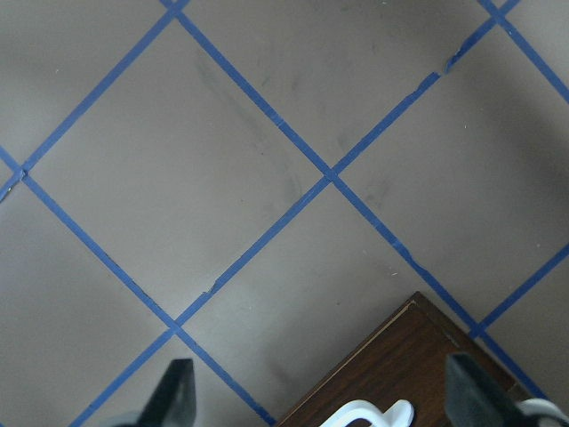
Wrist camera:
Distance of the point at column 246, row 24 from the lens? Answer in a sentence.
In camera coordinates, the point at column 246, row 24 has a depth of 43.0 cm.

the camera and the point at column 205, row 222 more than 20 cm apart? Reply YES or NO.
YES

Is it more than 60 cm from the camera to the point at column 300, row 36? Reply YES or NO.
NO

i need the depth for the point at column 392, row 36
Answer in a sentence.
The estimated depth of the point at column 392, row 36 from the camera is 42.9 cm.

Say the depth of the point at column 362, row 45. Answer in a sentence.
In this image, the depth of the point at column 362, row 45 is roughly 43.1 cm.

The point at column 246, row 24 to the point at column 205, row 222, how far? Answer in a sentence.
The segment joining the point at column 246, row 24 and the point at column 205, row 222 has a length of 21.5 cm.

